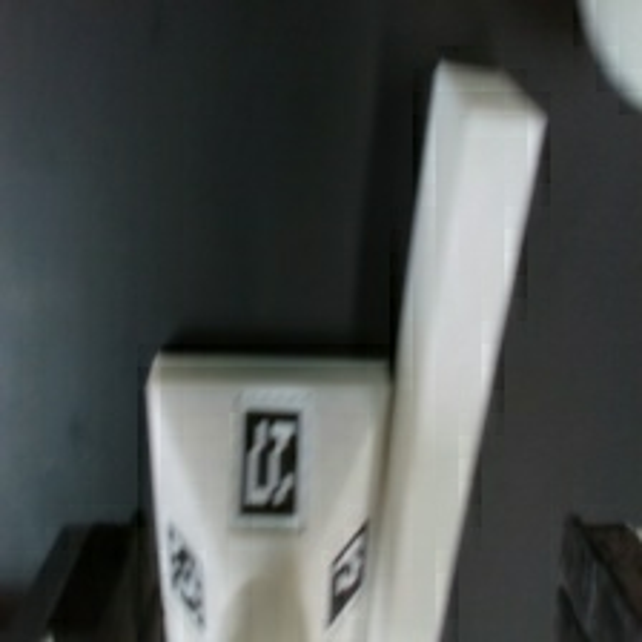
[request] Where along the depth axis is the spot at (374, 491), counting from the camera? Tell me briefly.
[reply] Its depth is about 17.5 cm.
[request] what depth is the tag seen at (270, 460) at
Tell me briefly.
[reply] Its depth is about 16.2 cm.
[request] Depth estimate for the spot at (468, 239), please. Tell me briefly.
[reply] It's 12.6 cm away.
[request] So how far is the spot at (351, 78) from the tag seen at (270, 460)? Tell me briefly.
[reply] About 7.9 cm apart.
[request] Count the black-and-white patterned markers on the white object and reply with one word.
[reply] Three
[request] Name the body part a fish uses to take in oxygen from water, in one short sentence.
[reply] A fish uses its gills to take in oxygen from water.
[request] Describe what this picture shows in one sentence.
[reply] A blurry close-up shows a white object with black-and-white patterned markers beside a long white bar on a dark surface, with dark gripper parts at the lower edges.
